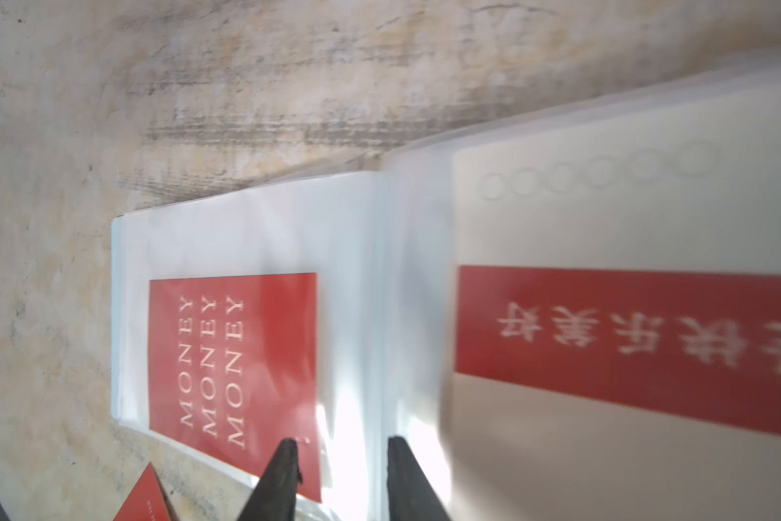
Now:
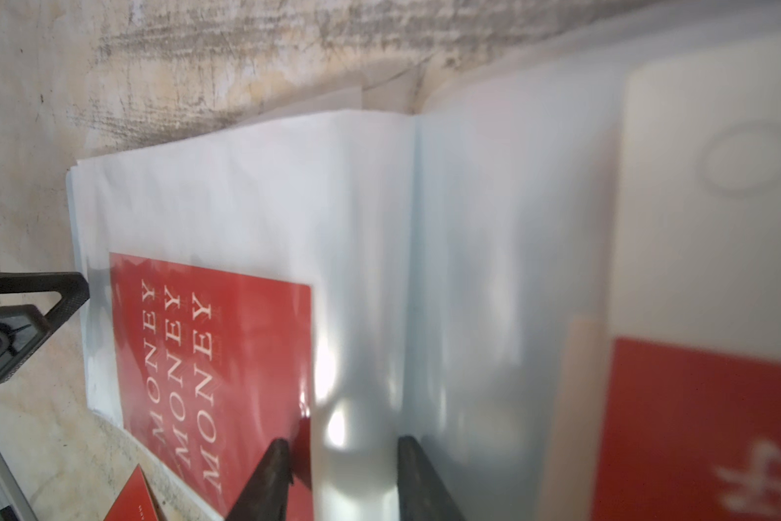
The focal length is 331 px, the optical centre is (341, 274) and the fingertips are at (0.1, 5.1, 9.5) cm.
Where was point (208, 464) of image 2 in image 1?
[234, 427]
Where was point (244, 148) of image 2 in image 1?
[277, 197]
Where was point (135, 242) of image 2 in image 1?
[177, 268]
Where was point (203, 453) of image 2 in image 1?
[229, 419]
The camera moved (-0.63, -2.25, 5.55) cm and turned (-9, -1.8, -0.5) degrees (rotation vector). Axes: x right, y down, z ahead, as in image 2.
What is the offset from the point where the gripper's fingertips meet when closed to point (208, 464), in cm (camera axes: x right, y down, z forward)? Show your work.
In image 1: (234, 427)
Lens distortion: small
Corrected for the turn = (234, 427) rotated by (9, 1.8, 0.5) degrees = (250, 366)
Parallax in y = 366 - 464 = -98 px
Pixels from centre = 366 - 274 = 92 px
Depth = (focal length * move down - pixels from centre * move ahead) / parallax = (331 * (-2.25) - 92 * 5.55) / (-98) = (-744.75 - 510.6) / (-98) = -1255.35 / (-98) = 12.8 cm
Right of the camera ~ -5.2 cm
Down from the camera ~ 6.8 cm
Offset = (right, down, depth) - fingertips = (-5.2, 6.8, 12.8) - (0.1, 5.1, 9.5) = (-5.3, 1.7, 3.3) cm
Between the fingers? no
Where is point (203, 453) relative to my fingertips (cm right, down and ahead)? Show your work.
In image 1: (229, 419)
Lens distortion: small
Corrected for the turn = (229, 419) rotated by (9, 1.8, 0.5) degrees = (245, 359)
Parallax in y = 359 - 453 = -94 px
Pixels from centre = 359 - 274 = 85 px
Depth = (focal length * move down - pixels from centre * move ahead) / parallax = (331 * (-2.25) - 85 * 5.55) / (-94) = (-744.75 - 471.75) / (-94) = -1216.5 / (-94) = 12.9 cm
Right of the camera ~ -5.4 cm
Down from the camera ~ 6.5 cm
Offset = (right, down, depth) - fingertips = (-5.4, 6.5, 12.9) - (0.1, 5.1, 9.5) = (-5.5, 1.4, 3.4) cm
Between the fingers? no
